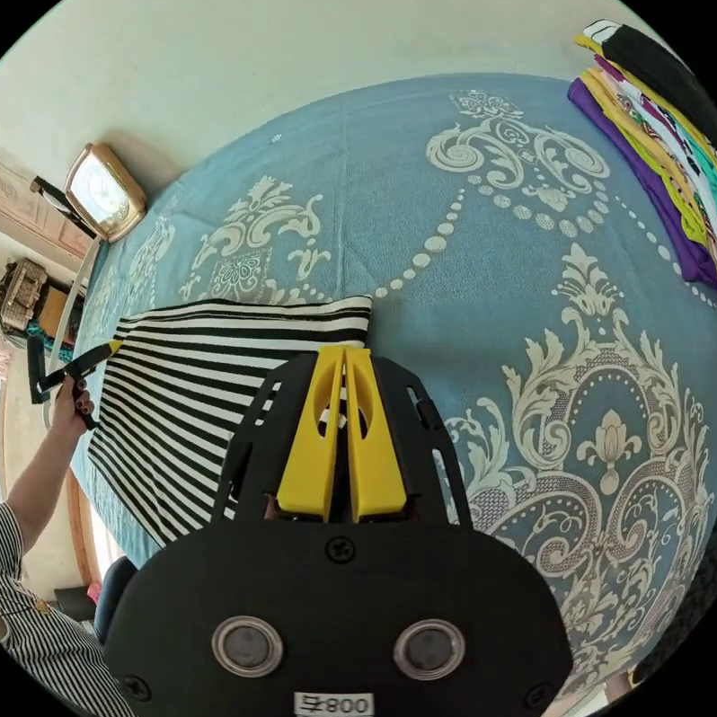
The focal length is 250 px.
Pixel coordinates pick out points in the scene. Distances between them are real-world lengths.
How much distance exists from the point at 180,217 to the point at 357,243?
1.392ft

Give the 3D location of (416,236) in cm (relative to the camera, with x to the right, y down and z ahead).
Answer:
(4.9, -10.0, 19.1)

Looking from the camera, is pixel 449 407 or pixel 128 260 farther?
pixel 128 260

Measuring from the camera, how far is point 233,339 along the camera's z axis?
21.5 cm

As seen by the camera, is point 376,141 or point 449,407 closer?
point 449,407

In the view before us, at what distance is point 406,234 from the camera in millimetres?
195

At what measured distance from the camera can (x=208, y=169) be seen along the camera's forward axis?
391mm

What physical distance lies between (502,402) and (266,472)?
0.450 feet

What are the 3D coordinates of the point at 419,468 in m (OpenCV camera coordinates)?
(0.018, 0.032, 0.069)

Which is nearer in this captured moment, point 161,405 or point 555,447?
point 555,447

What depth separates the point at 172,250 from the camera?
1.134 feet

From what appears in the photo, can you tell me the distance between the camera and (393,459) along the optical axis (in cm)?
7.1

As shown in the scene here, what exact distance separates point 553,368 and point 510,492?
0.080m

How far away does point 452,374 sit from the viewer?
15.5 centimetres

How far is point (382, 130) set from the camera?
0.241m

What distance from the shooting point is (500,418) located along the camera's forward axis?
0.452ft

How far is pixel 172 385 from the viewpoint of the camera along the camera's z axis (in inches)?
9.55

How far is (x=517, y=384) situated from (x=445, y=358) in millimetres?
49

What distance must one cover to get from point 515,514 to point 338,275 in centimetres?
21.9

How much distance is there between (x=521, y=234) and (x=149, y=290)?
1.756 ft

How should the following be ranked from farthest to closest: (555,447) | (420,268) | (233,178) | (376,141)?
(233,178)
(376,141)
(420,268)
(555,447)

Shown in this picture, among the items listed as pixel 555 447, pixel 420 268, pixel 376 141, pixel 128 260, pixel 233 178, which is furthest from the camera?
pixel 128 260

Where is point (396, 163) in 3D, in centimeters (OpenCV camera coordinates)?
(4.4, -20.7, 21.9)
